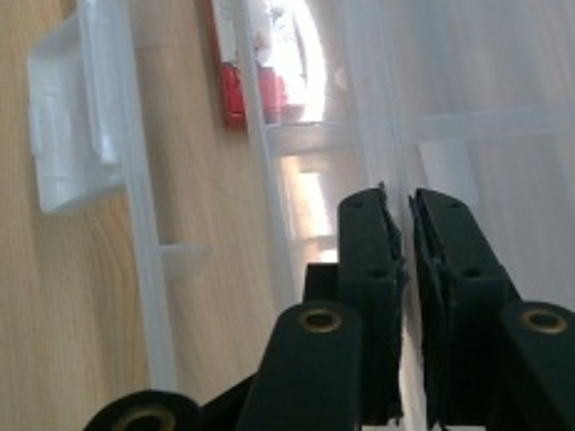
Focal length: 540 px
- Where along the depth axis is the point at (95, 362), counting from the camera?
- 0.26 m, roughly.
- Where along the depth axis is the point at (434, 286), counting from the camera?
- 0.08 m, roughly.
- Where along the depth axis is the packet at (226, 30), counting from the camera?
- 0.27 m, roughly.
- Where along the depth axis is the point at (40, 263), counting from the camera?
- 0.26 m, roughly.
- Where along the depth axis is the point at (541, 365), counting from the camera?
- 0.06 m, roughly.
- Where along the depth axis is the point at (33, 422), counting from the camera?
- 0.25 m, roughly.
